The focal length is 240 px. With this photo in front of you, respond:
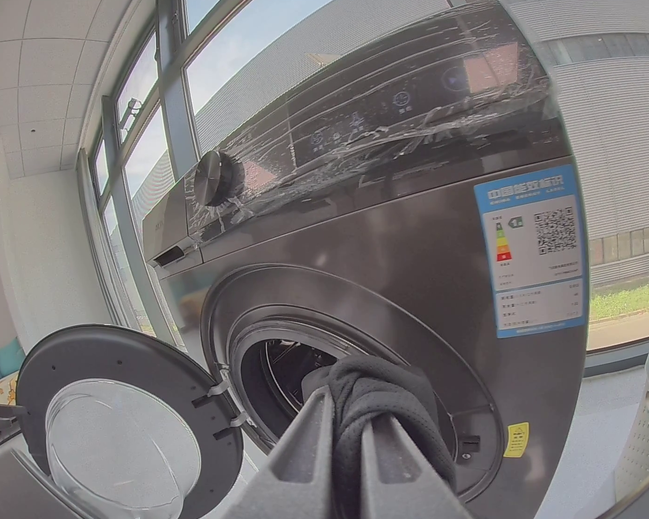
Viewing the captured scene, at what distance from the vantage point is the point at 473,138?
12.3 cm

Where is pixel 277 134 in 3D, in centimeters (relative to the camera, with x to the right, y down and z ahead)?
(-4.2, -10.8, 19.6)

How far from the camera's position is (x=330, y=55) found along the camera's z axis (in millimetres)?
756

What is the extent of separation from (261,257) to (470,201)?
194mm

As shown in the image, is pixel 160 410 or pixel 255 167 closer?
pixel 255 167

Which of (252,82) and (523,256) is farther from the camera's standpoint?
(252,82)

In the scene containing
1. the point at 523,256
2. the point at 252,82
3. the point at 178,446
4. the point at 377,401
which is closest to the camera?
the point at 377,401

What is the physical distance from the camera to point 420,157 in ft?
0.471

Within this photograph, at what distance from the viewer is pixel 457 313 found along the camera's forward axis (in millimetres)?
160

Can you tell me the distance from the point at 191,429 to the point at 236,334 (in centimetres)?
22.1

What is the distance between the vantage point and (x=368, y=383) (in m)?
0.084

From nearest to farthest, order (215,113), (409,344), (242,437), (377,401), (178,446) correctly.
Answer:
1. (377,401)
2. (409,344)
3. (178,446)
4. (242,437)
5. (215,113)

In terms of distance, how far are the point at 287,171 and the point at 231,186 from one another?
7.6 cm

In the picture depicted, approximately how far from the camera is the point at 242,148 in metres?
0.223

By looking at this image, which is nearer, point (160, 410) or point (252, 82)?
point (160, 410)

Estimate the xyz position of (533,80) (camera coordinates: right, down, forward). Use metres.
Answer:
(0.118, -0.105, 0.089)

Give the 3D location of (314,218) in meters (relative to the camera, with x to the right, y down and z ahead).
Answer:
(-0.008, -0.033, 0.198)

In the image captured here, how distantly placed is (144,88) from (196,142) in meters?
1.049

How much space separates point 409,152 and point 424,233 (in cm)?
5.5

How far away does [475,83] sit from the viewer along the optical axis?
0.358ft

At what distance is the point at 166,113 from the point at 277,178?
1.534m

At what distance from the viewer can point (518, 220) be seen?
124 mm

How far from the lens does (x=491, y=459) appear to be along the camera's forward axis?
170mm
